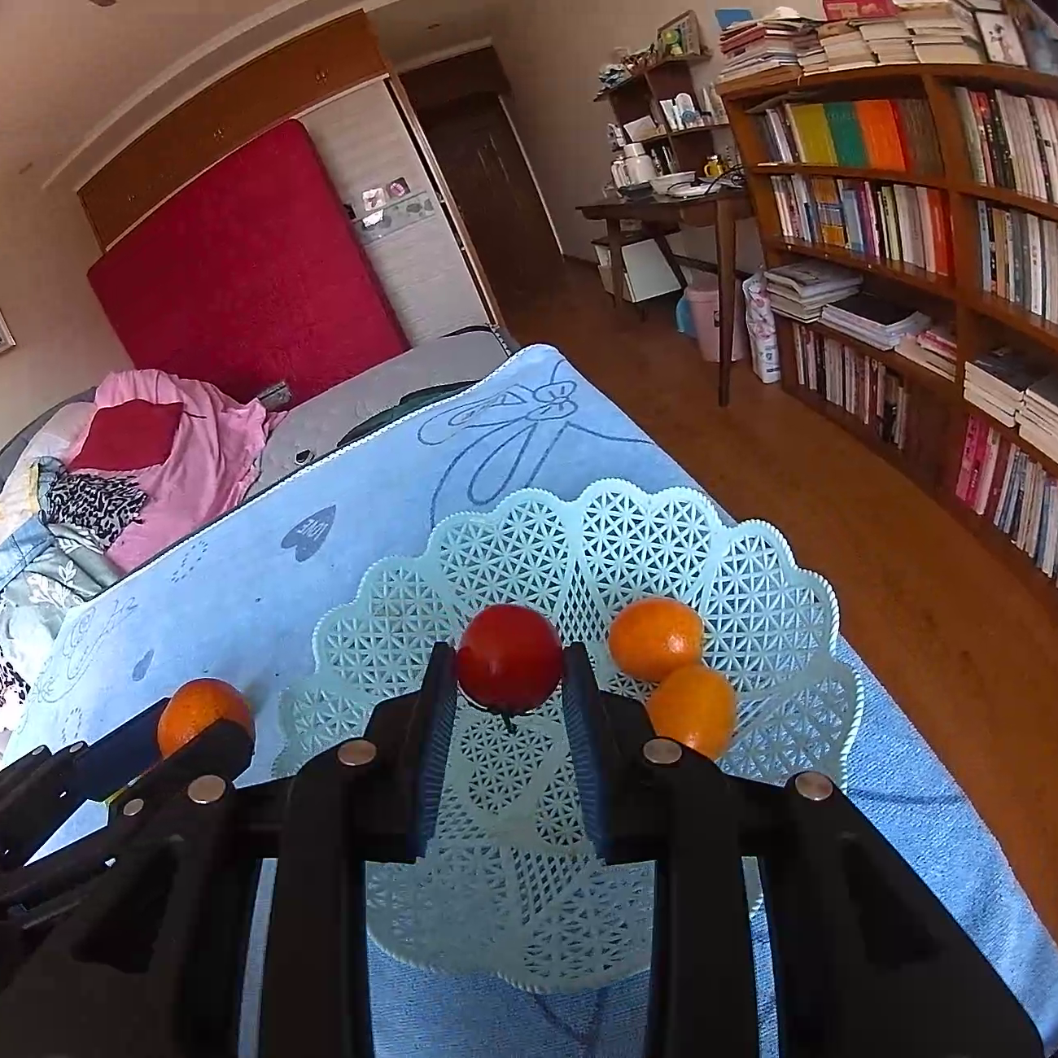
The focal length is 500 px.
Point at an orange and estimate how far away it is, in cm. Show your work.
Location: (657, 637)
Edge pixels: (613, 658), (698, 615)
Size in the image = √((698 − 613)² + (658 − 615)²) = 95 px
True size ≈ 3.9 cm
Distance = focal length × true size ÷ size in the image = 500 × 3.9 ÷ 95 = 20.5 cm
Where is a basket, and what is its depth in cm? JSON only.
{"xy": [508, 894], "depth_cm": 14.1}
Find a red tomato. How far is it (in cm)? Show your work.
Location: (508, 655)
Edge pixels: (497, 712), (523, 606)
Size in the image = √((523 − 497)² + (712 − 606)²) = 109 px
True size ≈ 2.6 cm
Distance = focal length × true size ÷ size in the image = 500 × 2.6 ÷ 109 = 11.9 cm
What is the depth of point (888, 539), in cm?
95.7
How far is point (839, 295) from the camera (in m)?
1.16
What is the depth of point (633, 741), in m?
0.08
